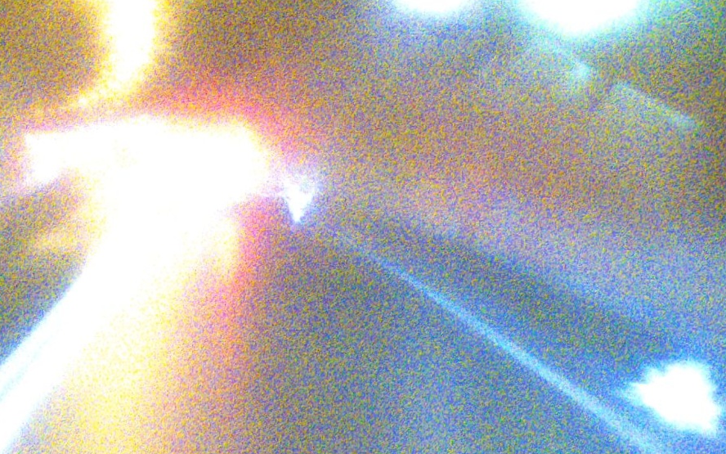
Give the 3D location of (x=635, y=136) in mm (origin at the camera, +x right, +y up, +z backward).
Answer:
(2571, 825, -12699)

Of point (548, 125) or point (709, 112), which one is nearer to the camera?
point (709, 112)

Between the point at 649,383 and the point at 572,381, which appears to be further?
the point at 572,381

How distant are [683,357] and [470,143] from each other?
1143 cm

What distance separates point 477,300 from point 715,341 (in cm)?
300

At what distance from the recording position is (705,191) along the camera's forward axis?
1091 centimetres

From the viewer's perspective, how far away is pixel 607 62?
13.4m

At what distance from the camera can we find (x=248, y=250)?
29312mm

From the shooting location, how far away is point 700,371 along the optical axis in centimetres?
846

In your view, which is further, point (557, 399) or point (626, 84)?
point (626, 84)

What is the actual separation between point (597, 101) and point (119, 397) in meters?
7.75

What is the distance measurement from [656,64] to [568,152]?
9.22 feet

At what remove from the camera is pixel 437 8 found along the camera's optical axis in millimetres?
20044

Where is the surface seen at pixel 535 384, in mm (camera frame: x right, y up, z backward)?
(1133, -987, -8924)

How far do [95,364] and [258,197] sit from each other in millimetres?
20390

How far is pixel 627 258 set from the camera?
480 inches

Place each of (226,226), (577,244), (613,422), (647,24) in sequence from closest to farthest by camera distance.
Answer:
1. (613,422)
2. (647,24)
3. (577,244)
4. (226,226)

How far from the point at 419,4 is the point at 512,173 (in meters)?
3.63

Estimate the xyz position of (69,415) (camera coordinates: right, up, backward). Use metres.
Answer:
(-1.72, -1.05, -7.72)

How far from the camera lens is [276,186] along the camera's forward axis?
96.0 ft

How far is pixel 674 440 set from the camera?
7.25 m

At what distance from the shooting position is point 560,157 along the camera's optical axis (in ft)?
48.7

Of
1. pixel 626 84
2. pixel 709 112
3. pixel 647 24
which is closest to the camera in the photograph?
pixel 709 112
